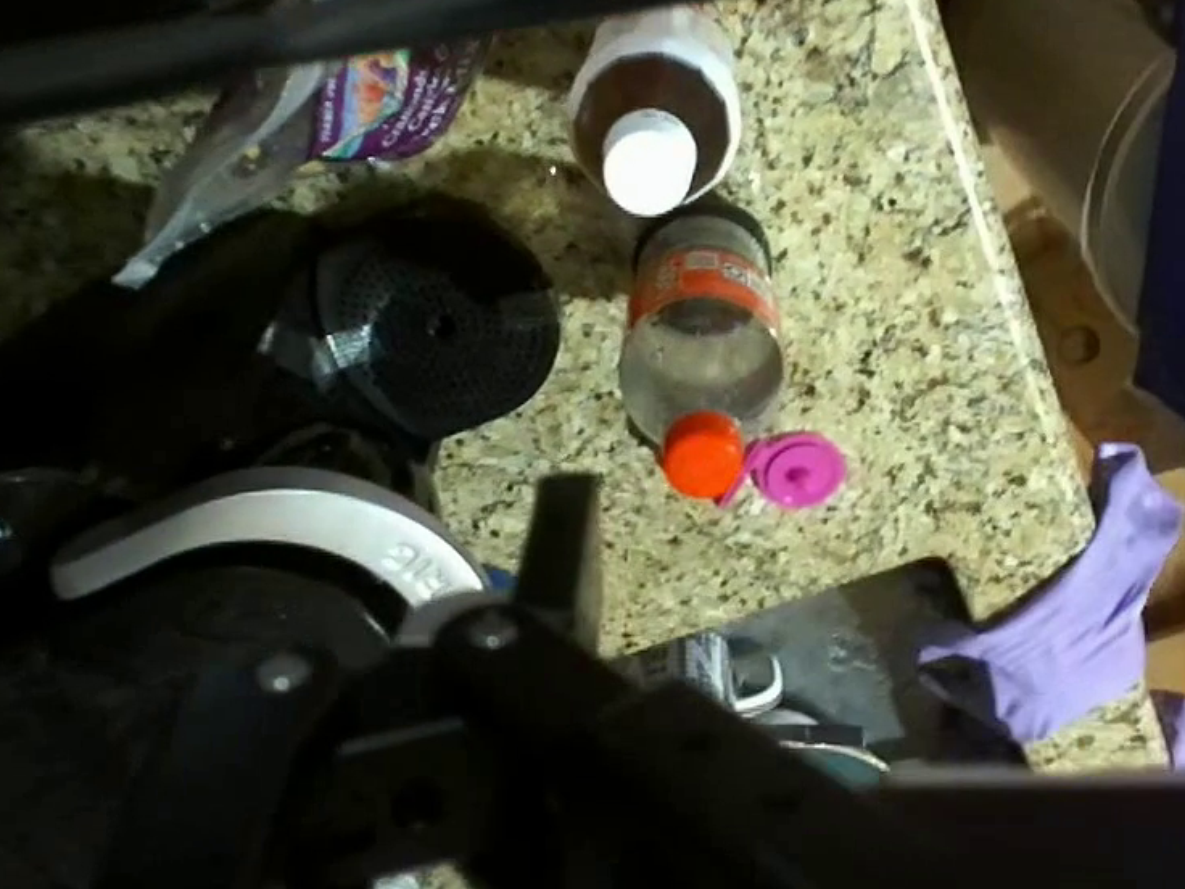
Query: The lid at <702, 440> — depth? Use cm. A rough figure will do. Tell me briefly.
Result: It's 44 cm away.
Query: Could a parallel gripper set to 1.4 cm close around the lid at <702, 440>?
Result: No
